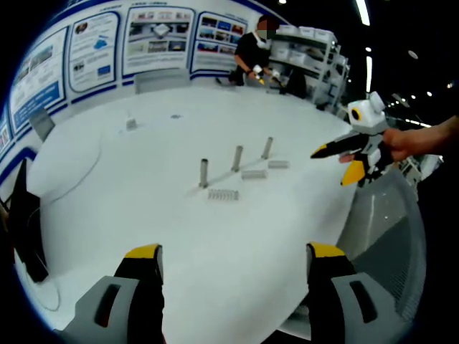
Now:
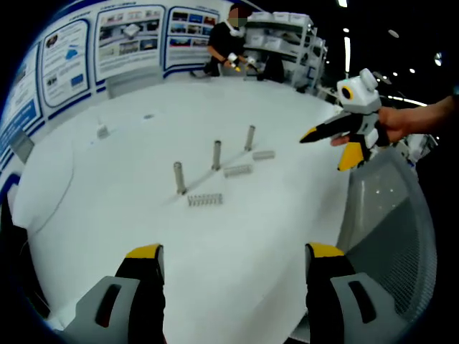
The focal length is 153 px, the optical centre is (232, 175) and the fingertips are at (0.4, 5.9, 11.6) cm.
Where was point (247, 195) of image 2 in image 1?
[259, 196]
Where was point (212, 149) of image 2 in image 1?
[234, 153]
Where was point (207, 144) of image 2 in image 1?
[229, 147]
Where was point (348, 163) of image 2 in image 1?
[350, 179]
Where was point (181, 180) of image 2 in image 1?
[204, 175]
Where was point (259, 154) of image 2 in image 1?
[274, 163]
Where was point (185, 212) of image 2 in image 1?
[204, 204]
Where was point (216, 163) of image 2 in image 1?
[235, 165]
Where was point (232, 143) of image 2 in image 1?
[252, 150]
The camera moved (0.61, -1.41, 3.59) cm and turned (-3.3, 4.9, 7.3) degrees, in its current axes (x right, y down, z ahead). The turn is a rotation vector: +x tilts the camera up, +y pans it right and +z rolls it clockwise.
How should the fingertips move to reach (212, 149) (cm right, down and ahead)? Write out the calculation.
Same point in image 1: (234, 153)
Lens distortion: small
Corrected for the turn = (234, 153) rotated by (3.3, -4.9, -7.3) degrees = (217, 145)
Parallax in x = 217 − 212 = 5 px, too small to triangulate
Depth ≈ 32.3 cm
Right of the camera = (x − centre x) × depth / focal length = (212 − 232) × 32.3 / 153 = -4.2 cm
Down from the camera = (y − centre y) × depth / focal length = (149 − 175) × 32.3 / 153 = -5.5 cm
From the fingertips = (right, down, depth) − fingertips = (-4.2, -5.5, 32.3) − (0.4, 5.9, 11.6) = (-4.6, -11.4, 20.7) cm
Between the fingers? no
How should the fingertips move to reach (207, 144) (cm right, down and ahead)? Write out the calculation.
Same point in image 1: (229, 147)
Lens distortion: small
Corrected for the turn = (229, 147) rotated by (3.3, -4.9, -7.3) degrees = (212, 139)
Parallax in x = 212 − 207 = 5 px, too small to triangulate
Depth ≈ 33.4 cm
Right of the camera = (x − centre x) × depth / focal length = (207 − 232) × 33.4 / 153 = -5.5 cm
Down from the camera = (y − centre y) × depth / focal length = (144 − 175) × 33.4 / 153 = -6.8 cm
From the fingertips = (right, down, depth) − fingertips = (-5.5, -6.8, 33.4) − (0.4, 5.9, 11.6) = (-5.9, -12.7, 21.8) cm
Between the fingers? no
